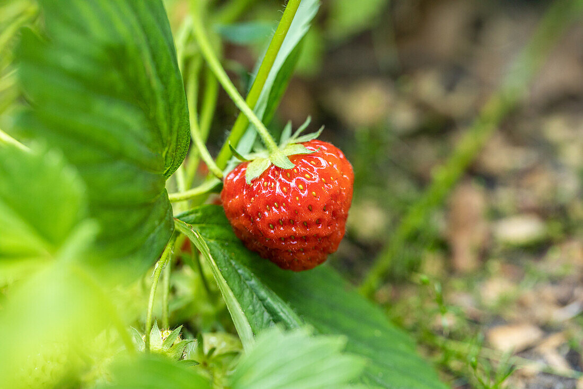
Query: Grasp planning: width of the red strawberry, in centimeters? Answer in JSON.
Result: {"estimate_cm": 2.8}
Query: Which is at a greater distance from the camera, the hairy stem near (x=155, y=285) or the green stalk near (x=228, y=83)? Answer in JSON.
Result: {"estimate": "green stalk"}
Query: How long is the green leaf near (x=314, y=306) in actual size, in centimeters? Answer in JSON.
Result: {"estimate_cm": 7.6}
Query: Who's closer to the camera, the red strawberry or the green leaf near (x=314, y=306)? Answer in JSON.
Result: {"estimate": "red strawberry"}
